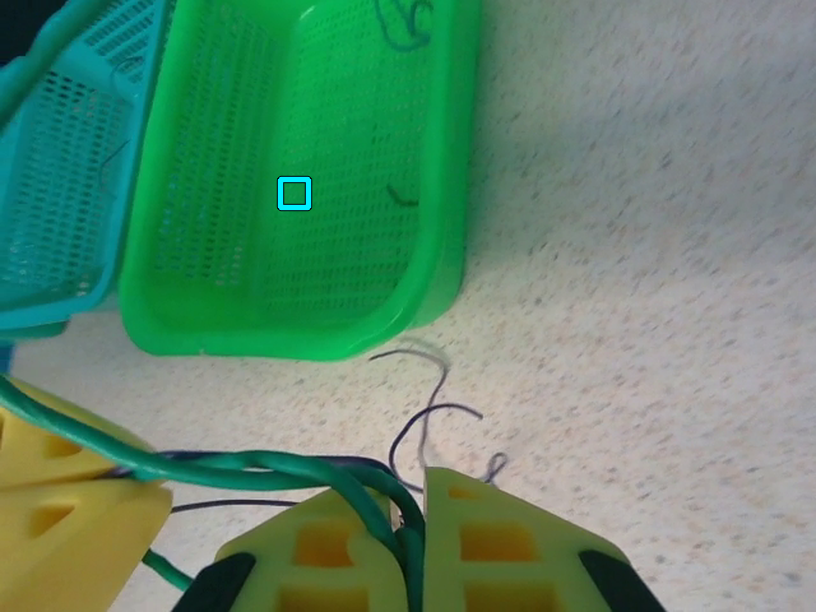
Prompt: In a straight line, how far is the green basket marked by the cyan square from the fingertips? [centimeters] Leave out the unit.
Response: 36.7

